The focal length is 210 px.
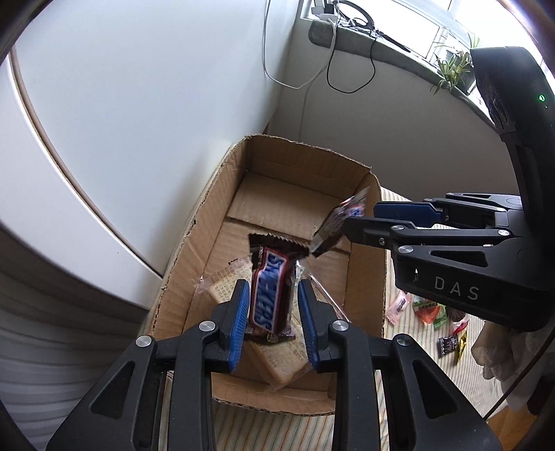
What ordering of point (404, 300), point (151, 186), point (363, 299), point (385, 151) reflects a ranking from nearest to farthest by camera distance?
point (151, 186)
point (363, 299)
point (404, 300)
point (385, 151)

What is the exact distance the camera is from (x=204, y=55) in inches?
5.62

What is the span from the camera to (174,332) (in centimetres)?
15.8

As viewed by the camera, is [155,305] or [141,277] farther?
[155,305]

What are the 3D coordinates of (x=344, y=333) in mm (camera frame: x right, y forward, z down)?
(26, 70, 39)

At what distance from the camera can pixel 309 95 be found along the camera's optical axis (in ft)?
1.777

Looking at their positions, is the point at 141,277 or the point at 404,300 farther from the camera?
the point at 404,300

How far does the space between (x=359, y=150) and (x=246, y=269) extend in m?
0.648

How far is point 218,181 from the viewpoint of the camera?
0.664 feet

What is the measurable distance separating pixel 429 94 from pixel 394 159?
277 mm

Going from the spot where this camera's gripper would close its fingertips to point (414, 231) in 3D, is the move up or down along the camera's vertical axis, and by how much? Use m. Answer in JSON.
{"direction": "up", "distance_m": 0.034}

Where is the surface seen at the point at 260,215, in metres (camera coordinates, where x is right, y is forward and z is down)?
(-0.015, 0.248, -0.018)

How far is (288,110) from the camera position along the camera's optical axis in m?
0.607

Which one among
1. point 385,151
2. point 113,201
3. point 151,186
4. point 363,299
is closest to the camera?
point 113,201

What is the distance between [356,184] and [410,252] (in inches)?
8.21

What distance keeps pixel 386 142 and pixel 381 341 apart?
705mm

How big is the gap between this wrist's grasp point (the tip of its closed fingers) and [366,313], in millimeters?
104

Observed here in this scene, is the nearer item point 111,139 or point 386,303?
point 111,139

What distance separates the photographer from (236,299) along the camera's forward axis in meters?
0.097

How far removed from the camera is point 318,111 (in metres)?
0.578

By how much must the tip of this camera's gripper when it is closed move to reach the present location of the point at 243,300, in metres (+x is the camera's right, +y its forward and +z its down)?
(-0.014, -0.032, -0.001)

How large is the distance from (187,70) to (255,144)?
0.417ft

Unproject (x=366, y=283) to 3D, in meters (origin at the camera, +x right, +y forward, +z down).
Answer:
(0.091, 0.191, 0.052)

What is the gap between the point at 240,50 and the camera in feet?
0.663

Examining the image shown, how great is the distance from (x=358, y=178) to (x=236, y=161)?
151 mm

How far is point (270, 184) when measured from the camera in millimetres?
274

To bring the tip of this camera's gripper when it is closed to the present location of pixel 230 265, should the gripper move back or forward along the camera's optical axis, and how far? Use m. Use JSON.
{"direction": "forward", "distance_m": 0.053}
